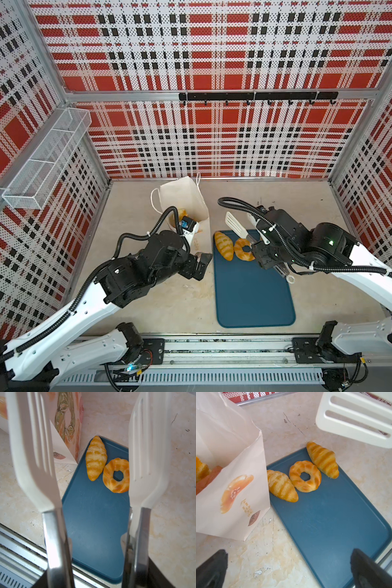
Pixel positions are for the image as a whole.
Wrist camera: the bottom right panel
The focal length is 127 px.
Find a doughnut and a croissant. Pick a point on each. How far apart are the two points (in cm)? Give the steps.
Doughnut: at (305, 478), depth: about 42.1 cm
Croissant: at (282, 486), depth: about 35.5 cm
Gap in the image plane: about 7.5 cm
Depth gap = 42.1 - 35.5 = 6.6 cm
Distance = sqrt(gap in the image plane^2 + depth gap^2) = sqrt(7.5^2 + 6.6^2) = 10.0 cm
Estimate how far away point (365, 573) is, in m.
0.074
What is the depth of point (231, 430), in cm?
19.3
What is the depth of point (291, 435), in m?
0.506
